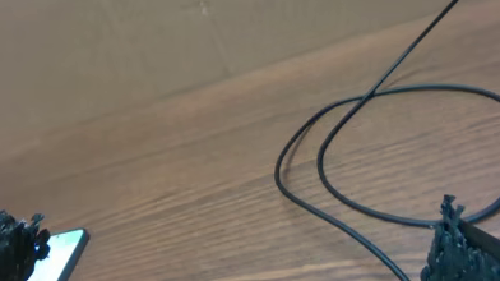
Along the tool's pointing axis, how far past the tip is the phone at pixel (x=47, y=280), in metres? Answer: Around 0.204 metres forward.
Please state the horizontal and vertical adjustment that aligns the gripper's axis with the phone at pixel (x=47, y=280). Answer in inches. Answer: Shift 7.0 inches to the left and 10.1 inches down.
